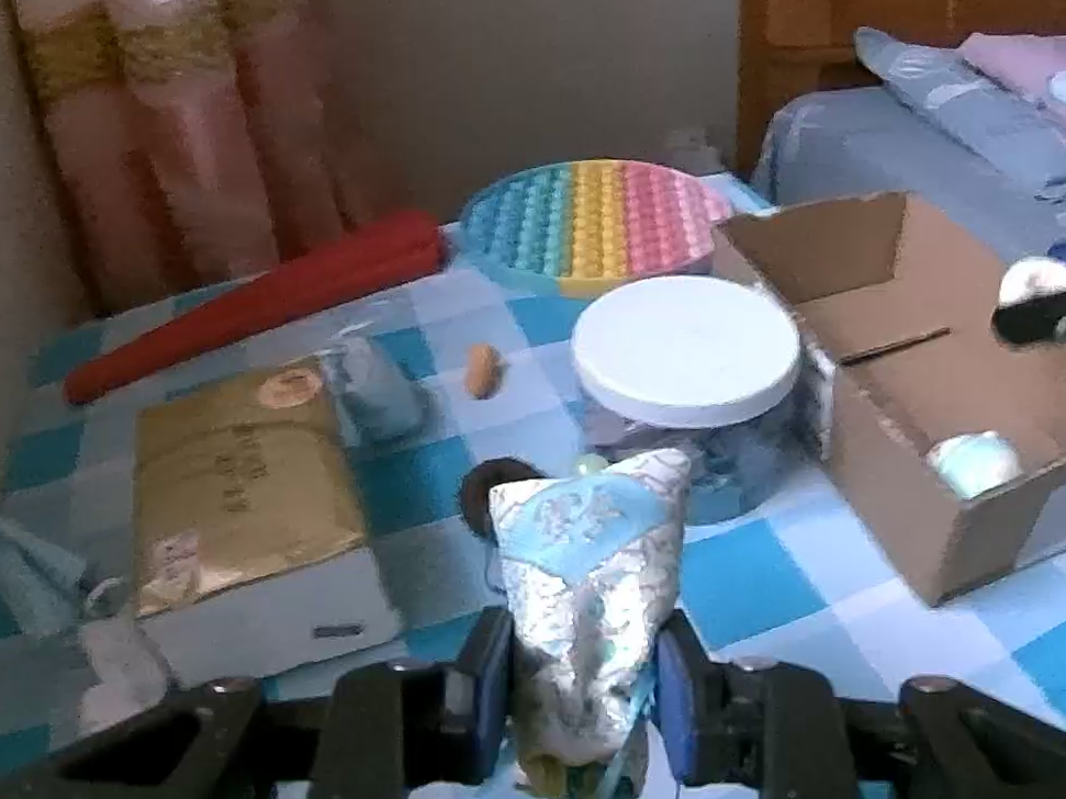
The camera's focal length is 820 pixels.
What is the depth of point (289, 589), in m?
0.283
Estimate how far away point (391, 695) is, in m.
0.092
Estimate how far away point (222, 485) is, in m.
0.307
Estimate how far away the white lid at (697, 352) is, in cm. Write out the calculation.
Actual span ~ 9.8 cm
Edges: (573, 352), (799, 352)
Apparent span = 799 - 573 = 226 px
Distance from the camera = focal length * actual span / apparent span = 820 * 9.8 / 226 = 35.6 cm
